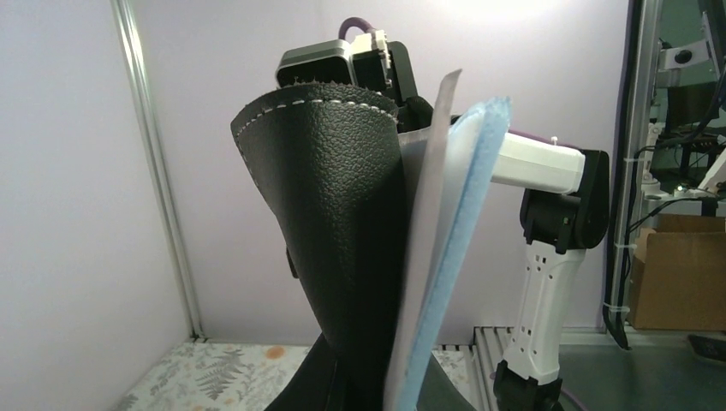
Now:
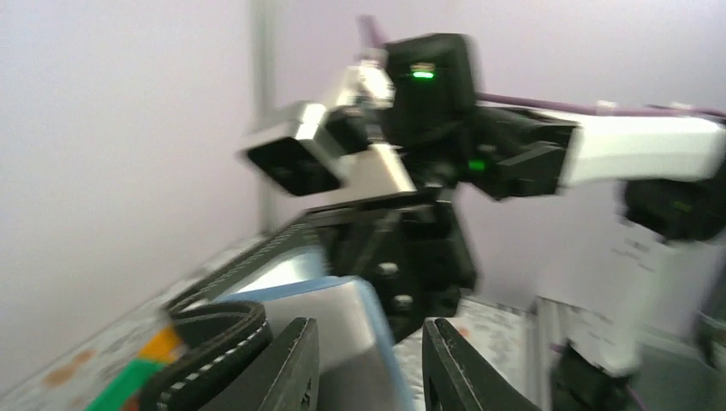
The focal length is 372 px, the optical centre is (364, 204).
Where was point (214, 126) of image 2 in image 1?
[117, 239]
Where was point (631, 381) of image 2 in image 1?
[558, 388]
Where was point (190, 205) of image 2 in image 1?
[102, 329]
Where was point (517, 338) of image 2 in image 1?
[463, 375]
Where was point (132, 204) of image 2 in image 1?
[26, 348]
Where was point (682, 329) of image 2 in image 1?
[598, 320]
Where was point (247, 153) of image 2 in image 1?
moved
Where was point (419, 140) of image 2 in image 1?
moved
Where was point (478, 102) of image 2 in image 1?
moved
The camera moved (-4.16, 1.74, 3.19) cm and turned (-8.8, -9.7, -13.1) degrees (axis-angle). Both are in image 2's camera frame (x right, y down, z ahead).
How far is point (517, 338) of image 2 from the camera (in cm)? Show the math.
Match in image 1: (463, 375)
Lens distortion: small
Without the rotation = (463, 375) rotated by (8.8, 9.7, 13.1) degrees = (490, 341)
Disparity in x = 490 - 517 = -27 px
Pixels from centre = 490 - 364 = 126 px
Depth = (focal length * move right - pixels from centre * move ahead) / disparity = (372 * (-4.16) - 126 * 3.19) / (-27) = (-1547.52 - 401.94) / (-27) = -1949.46 / (-27) = 72.2 cm
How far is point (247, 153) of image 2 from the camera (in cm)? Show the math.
Match in image 1: it moved, so can't triangulate
Estimated depth: about 17.9 cm
